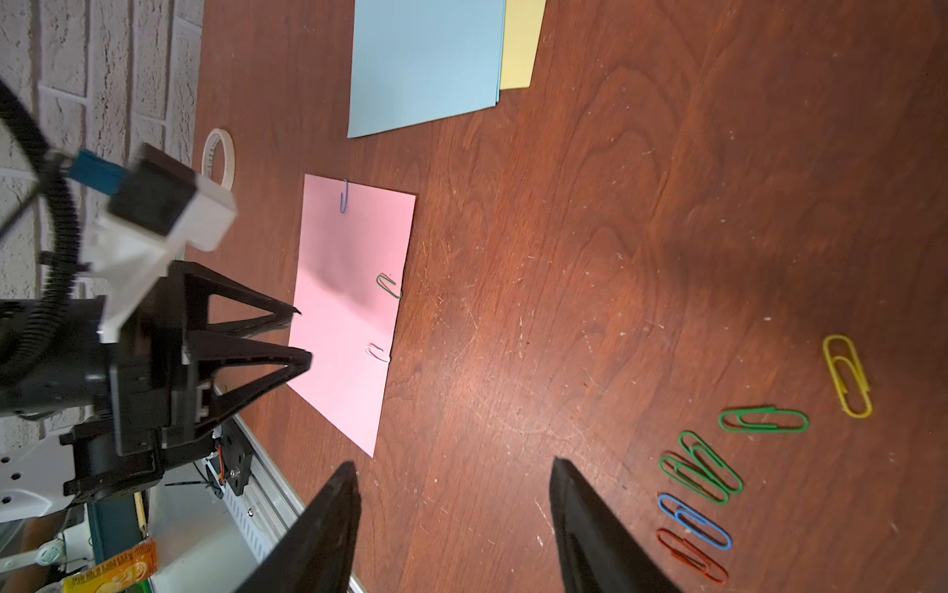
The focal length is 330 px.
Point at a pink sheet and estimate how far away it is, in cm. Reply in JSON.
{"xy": [353, 245], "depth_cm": 29.0}
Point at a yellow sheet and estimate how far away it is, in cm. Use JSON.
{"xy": [525, 31], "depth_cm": 19.2}
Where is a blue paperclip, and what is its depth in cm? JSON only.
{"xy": [686, 515], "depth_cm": 15.3}
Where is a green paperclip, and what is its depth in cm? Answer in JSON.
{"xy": [745, 427], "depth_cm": 14.1}
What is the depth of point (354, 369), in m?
0.293
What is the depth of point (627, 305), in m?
0.166
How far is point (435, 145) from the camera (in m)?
0.234
